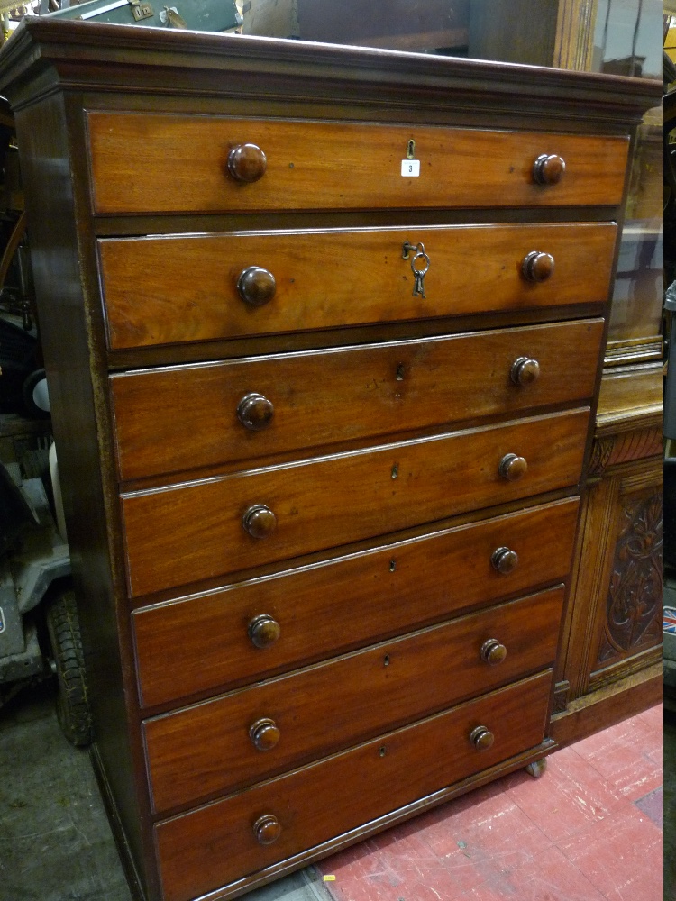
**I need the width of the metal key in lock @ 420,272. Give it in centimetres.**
It measures about 3 cm.

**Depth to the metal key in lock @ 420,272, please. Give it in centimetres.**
Estimated at 191 cm.

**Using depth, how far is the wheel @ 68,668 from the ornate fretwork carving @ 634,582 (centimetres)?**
Approximately 131 cm.

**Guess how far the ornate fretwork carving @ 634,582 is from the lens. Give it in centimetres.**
That's 253 cm.

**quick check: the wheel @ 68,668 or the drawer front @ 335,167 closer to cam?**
The drawer front is nearer.

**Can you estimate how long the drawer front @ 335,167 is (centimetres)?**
Somewhere around 88 cm.

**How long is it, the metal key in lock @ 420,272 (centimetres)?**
Maybe 10 cm.

